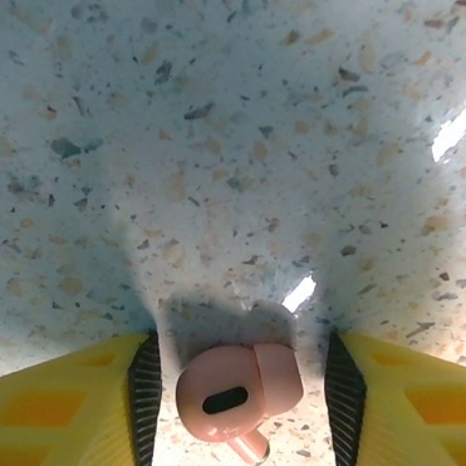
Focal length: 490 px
| the pink earbud width (real) | 2 centimeters |
